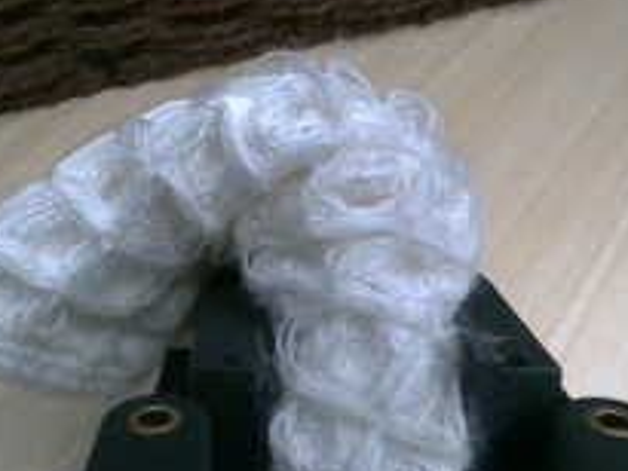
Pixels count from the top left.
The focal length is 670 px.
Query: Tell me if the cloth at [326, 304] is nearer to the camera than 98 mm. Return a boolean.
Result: true
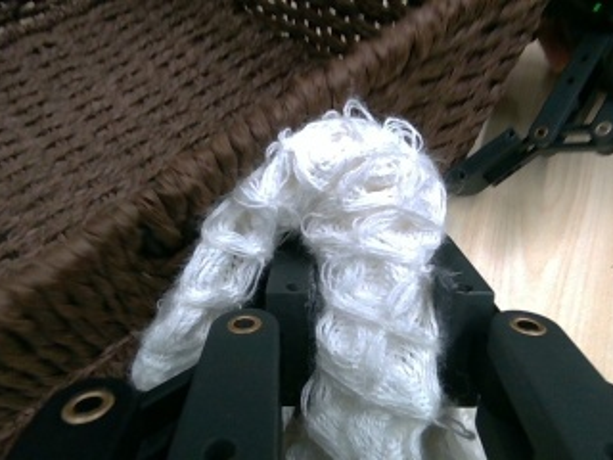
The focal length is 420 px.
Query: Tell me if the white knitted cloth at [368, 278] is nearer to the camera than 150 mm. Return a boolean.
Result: true
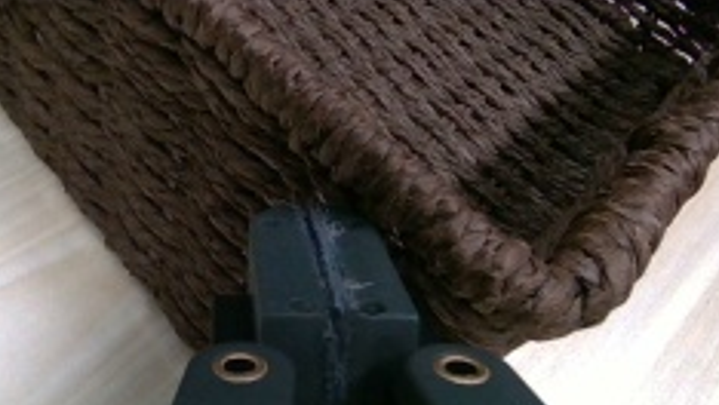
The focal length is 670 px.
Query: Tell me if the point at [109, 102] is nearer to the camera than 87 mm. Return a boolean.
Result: false
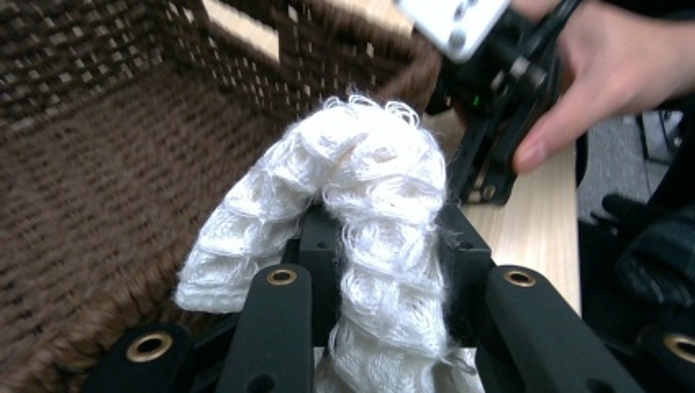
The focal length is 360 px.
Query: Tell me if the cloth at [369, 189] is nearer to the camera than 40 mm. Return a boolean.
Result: false
